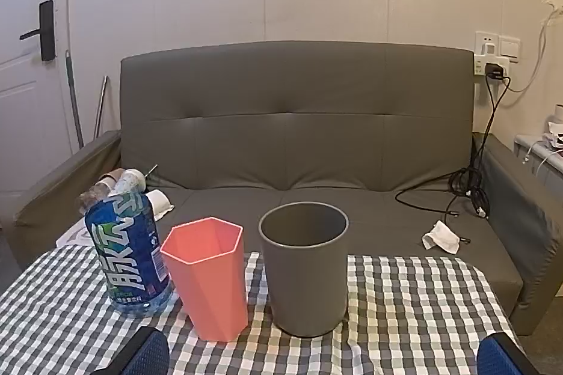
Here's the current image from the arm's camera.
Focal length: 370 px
What is the Euclidean distance between the pink hexagonal cup at (203, 277) and the grey cup at (302, 313)?
3 inches
Estimate the actual length of the grey cup at (302, 313).
A. 13 inches B. 5 inches C. 8 inches
B
2 inches wide hole, the grey cup at (302, 313) pass or not
A. No B. Yes
A
The grey cup at (302, 313) is how far from the camera?
A. 18 inches B. 12 inches C. 5 inches D. 8 inches
B
Give the depth of the pink hexagonal cup at (203, 277) relative to the camera.
A. 7 inches B. 10 inches C. 4 inches D. 3 inches
B
